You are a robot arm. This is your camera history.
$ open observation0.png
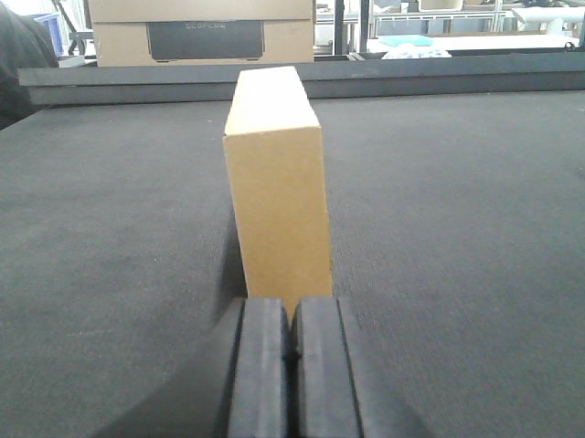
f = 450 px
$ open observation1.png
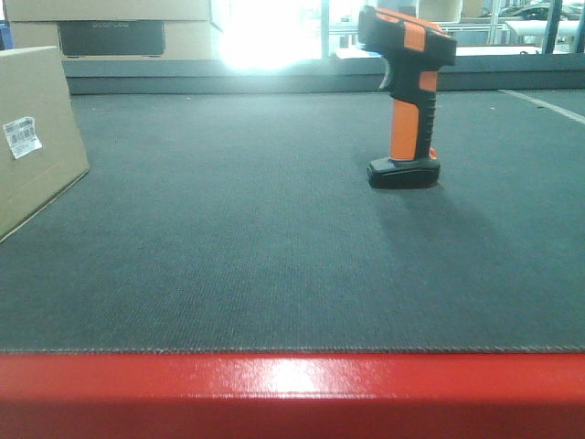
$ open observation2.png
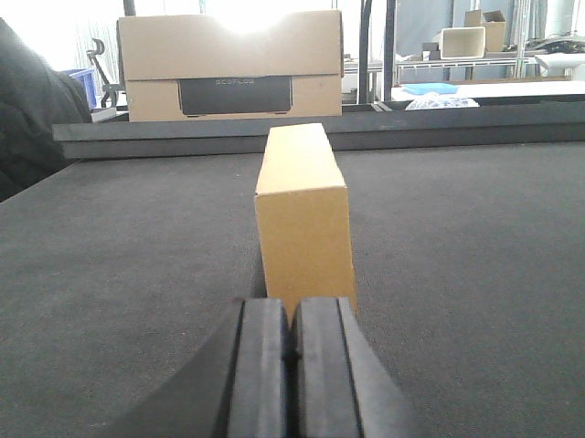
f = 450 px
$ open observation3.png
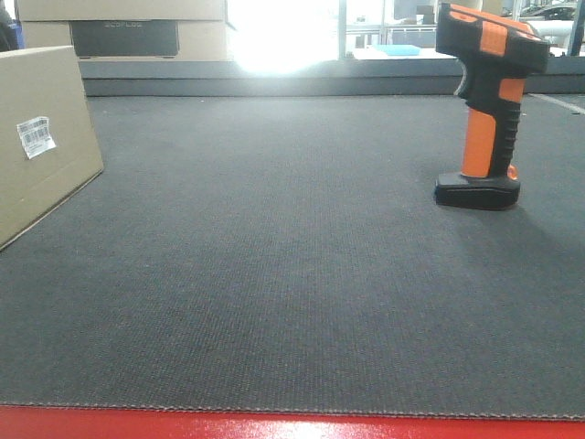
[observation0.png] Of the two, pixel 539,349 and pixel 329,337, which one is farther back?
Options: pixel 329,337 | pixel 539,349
pixel 539,349
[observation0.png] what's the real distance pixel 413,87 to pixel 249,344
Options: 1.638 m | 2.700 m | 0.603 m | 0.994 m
0.994 m
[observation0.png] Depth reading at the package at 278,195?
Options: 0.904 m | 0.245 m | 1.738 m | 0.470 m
0.245 m
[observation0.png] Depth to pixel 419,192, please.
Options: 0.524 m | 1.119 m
0.524 m
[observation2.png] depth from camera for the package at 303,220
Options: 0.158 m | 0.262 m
0.262 m
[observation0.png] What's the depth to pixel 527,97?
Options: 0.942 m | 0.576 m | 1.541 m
0.942 m
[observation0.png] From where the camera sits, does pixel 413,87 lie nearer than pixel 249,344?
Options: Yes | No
No
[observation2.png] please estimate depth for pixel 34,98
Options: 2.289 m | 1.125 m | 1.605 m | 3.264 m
1.125 m
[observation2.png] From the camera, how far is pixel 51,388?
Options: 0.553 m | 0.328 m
0.328 m
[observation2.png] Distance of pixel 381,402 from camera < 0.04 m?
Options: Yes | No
No
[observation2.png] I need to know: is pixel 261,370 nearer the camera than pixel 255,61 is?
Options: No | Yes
Yes
